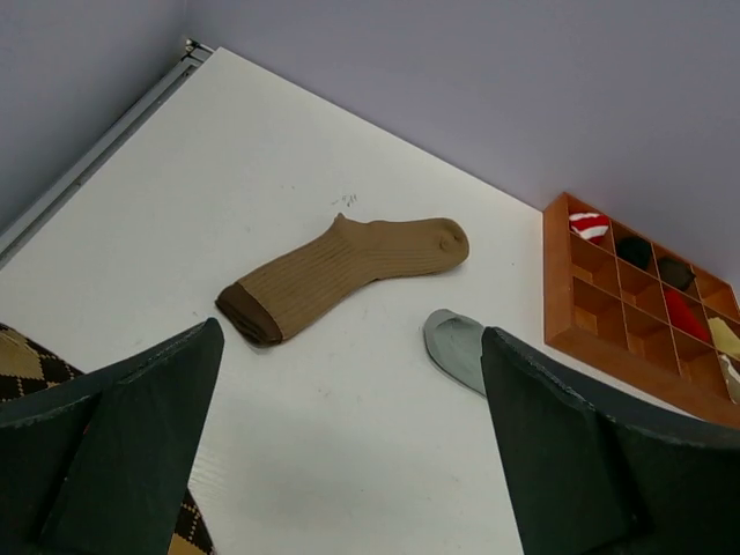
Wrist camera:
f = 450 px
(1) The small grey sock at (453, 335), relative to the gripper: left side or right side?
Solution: Right!
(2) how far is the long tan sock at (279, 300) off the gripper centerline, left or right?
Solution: About 8.3 cm to the left.
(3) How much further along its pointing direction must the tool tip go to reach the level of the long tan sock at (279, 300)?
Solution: The long tan sock at (279, 300) is 18.2 cm ahead.
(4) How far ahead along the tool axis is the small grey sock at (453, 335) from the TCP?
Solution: About 19.2 cm.
